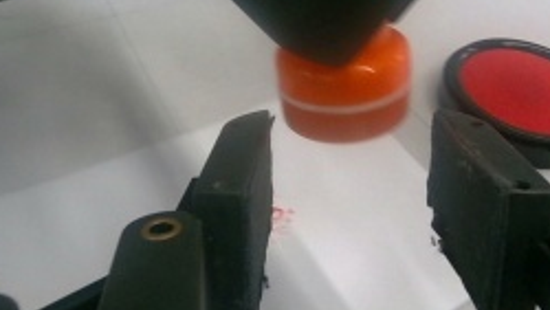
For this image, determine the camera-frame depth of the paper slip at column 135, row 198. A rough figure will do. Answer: 17 cm
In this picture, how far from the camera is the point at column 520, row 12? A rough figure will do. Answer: 25 cm
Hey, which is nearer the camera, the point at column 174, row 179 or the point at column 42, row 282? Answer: The point at column 42, row 282
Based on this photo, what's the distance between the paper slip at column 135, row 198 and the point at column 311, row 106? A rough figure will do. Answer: 10 cm
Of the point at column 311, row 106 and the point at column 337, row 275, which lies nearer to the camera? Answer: The point at column 311, row 106
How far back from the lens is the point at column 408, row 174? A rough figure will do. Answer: 18 cm
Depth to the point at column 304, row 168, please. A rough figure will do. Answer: 18 cm
